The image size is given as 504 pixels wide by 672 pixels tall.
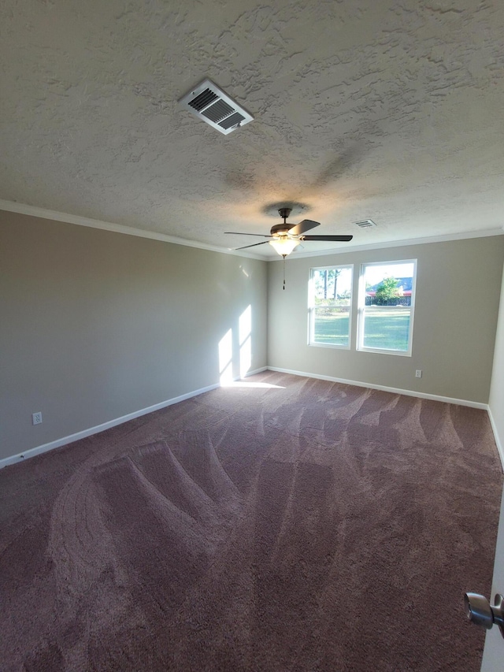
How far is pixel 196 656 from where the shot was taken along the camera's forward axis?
4.00ft

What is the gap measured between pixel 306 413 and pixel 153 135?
348 cm

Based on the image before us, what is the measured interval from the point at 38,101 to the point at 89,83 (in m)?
0.31

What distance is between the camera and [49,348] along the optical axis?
9.53ft

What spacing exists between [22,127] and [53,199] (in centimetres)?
121

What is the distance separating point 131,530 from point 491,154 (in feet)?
11.4

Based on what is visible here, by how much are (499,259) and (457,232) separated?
0.65 meters

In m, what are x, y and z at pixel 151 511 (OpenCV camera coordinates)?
(-0.76, 1.32, 2.07)

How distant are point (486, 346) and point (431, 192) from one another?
8.68 feet

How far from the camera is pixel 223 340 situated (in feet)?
16.6

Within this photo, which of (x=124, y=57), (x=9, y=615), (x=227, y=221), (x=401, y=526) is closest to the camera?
(x=124, y=57)

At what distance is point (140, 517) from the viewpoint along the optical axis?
6.64 feet

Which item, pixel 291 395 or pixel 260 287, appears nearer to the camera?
pixel 291 395

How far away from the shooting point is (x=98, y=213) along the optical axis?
2936 mm

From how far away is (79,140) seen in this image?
63.9 inches

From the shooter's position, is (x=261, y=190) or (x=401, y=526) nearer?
(x=401, y=526)

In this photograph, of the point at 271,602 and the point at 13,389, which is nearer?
the point at 271,602

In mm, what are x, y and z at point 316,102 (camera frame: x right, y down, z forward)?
(314, -1132, 1332)

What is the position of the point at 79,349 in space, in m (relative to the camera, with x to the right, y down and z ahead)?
(-1.97, 0.15, 3.14)

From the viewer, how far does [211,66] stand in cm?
113

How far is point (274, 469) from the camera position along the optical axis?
258cm

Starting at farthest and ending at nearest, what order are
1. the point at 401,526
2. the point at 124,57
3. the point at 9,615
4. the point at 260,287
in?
the point at 260,287 > the point at 401,526 > the point at 9,615 > the point at 124,57

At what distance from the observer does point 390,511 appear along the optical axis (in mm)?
2076
